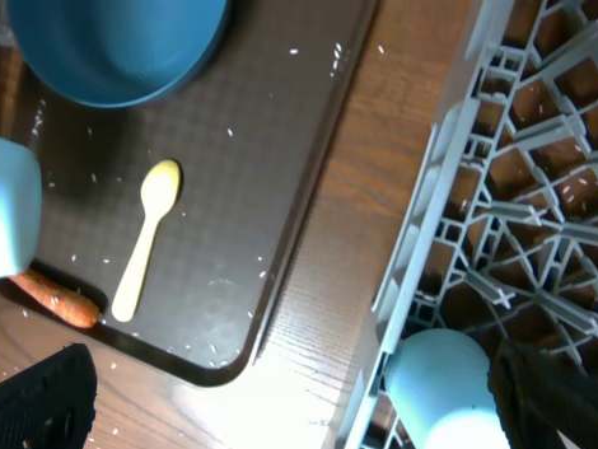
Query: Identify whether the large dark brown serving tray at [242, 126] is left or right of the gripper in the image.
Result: My answer: left.
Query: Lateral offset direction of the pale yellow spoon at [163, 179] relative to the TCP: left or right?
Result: Left, judging by the image.
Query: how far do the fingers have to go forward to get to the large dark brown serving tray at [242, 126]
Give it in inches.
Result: 11.5 in in the pointing direction.
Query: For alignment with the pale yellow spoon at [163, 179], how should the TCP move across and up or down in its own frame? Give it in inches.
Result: You'd move 4.4 in left and 1.8 in down.
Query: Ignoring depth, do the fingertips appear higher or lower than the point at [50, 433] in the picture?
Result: The fingertips are higher in the picture.
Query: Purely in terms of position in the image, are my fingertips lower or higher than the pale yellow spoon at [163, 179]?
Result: In the image, the fingertips appear lower than the pale yellow spoon at [163, 179].
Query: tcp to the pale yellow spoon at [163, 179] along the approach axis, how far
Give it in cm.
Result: That'd be 28.5 cm.
